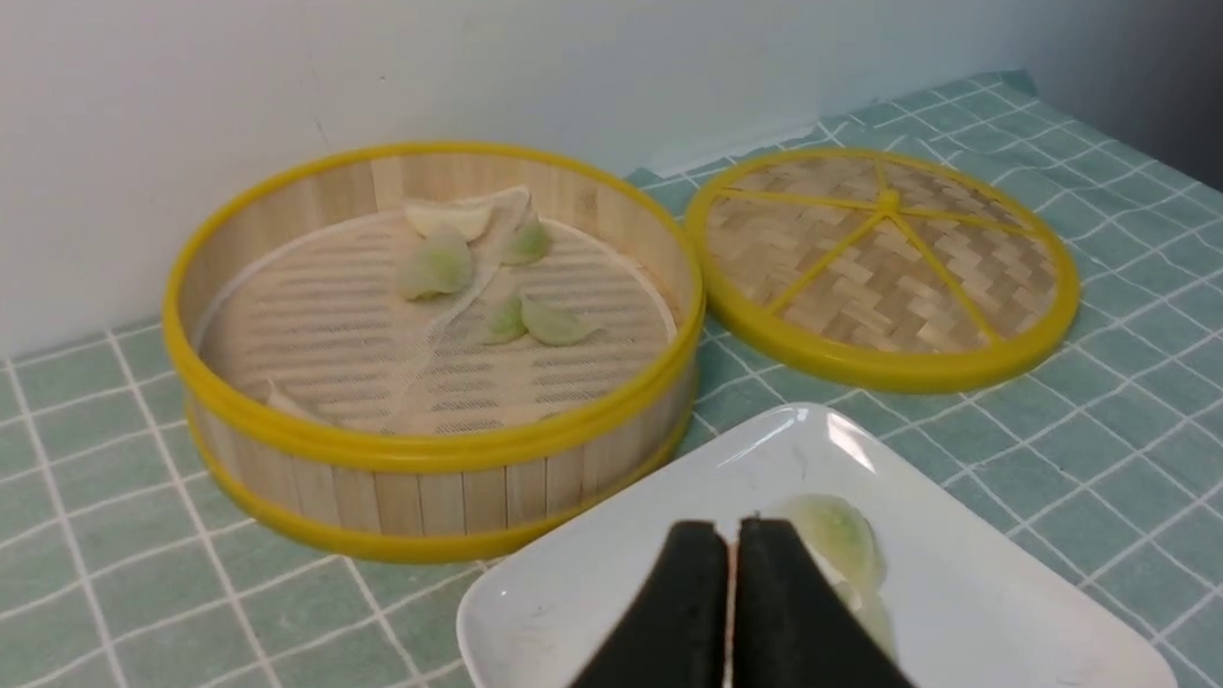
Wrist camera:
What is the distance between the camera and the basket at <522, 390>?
52.5 cm

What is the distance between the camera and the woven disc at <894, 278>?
63.7 cm

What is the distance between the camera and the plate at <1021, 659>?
45.3 cm

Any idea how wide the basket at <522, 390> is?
23.5 cm

